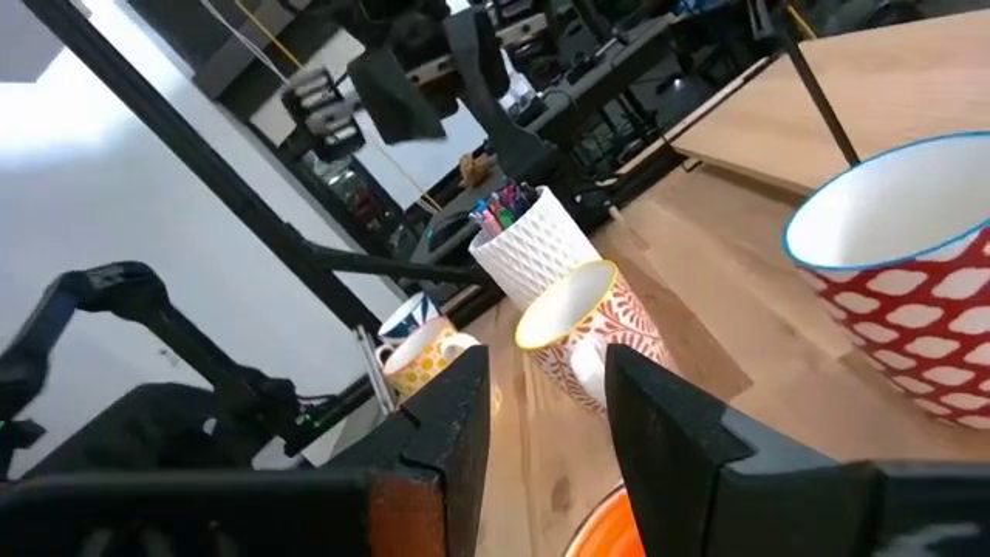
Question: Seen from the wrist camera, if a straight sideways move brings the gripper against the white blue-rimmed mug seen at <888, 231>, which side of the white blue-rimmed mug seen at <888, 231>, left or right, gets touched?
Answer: left

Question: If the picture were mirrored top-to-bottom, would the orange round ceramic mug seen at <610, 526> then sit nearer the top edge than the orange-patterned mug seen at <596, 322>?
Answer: yes

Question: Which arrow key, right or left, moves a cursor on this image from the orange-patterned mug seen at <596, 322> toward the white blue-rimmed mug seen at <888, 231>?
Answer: right

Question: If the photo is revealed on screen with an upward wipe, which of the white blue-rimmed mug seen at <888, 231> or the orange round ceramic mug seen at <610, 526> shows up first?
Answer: the orange round ceramic mug

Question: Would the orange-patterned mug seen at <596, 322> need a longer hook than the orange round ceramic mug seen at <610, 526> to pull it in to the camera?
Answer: yes

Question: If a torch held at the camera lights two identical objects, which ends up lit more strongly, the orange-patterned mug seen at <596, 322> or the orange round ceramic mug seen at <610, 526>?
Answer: the orange round ceramic mug

